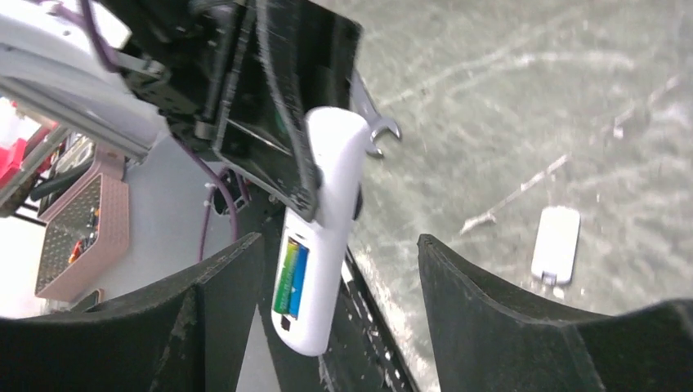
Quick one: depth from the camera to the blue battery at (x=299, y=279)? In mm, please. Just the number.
196
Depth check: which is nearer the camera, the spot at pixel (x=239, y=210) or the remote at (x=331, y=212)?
remote at (x=331, y=212)
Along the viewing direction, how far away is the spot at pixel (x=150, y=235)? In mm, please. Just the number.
572
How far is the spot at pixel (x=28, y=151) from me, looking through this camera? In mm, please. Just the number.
1074
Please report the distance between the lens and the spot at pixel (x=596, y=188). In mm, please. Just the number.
281
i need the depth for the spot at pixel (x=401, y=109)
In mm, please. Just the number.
419
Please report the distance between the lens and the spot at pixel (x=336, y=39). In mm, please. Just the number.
210
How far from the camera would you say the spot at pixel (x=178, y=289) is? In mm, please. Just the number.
84
